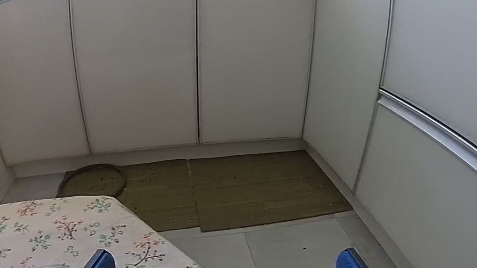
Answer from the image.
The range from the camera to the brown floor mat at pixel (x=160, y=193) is 36.0 in.
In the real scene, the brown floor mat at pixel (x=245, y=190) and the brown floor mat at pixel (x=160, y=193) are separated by 10.9 in, point to point.
